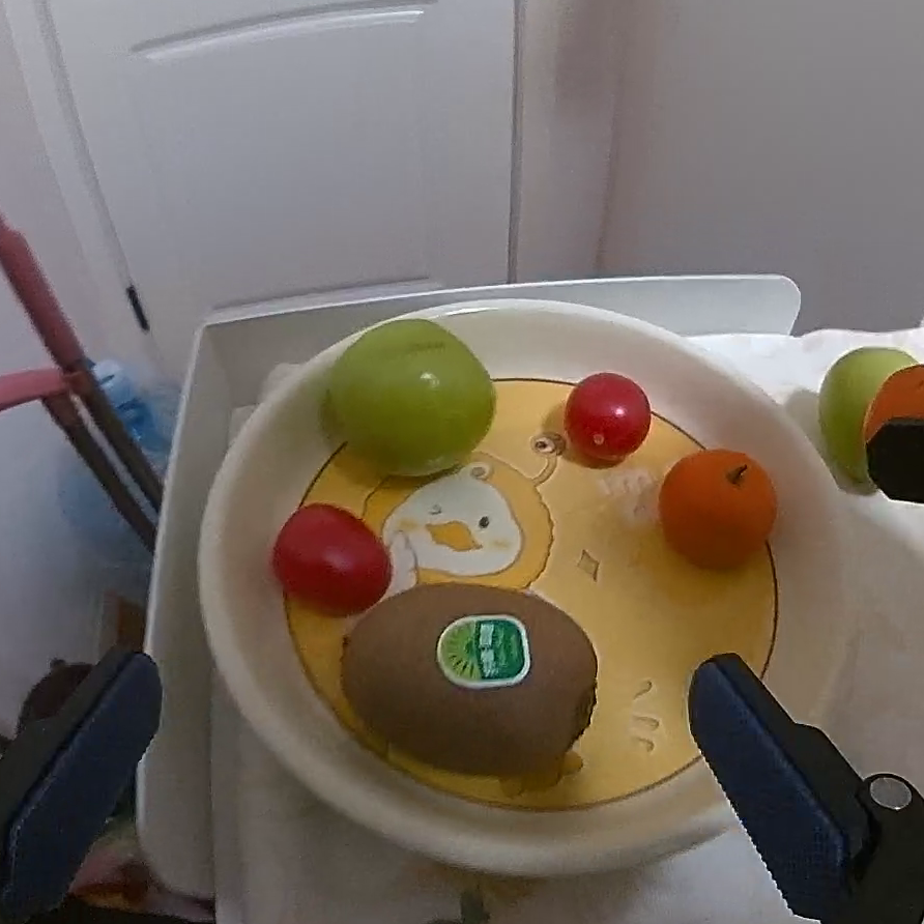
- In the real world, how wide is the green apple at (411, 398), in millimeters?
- Around 50 millimetres.
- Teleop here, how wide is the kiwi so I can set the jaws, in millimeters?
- Around 62 millimetres.
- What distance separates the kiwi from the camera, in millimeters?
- Around 136 millimetres.
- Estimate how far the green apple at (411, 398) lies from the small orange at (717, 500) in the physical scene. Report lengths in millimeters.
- Around 98 millimetres.
